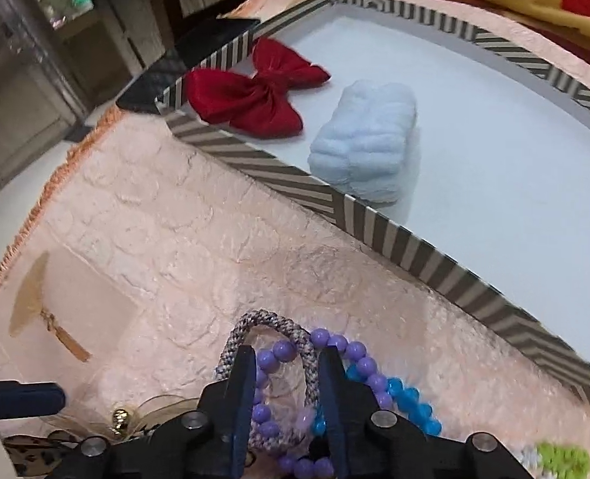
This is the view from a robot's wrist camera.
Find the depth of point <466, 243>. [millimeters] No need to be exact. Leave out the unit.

160

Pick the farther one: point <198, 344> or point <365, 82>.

point <365, 82>

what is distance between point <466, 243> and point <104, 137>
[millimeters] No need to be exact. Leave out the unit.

283

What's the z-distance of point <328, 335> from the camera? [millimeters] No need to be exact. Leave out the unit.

144

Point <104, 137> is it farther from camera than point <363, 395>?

Yes

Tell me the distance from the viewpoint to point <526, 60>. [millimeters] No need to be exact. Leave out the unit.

198

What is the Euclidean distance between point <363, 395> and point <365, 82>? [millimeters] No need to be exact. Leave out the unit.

170

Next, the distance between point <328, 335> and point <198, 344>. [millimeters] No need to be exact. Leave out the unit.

65

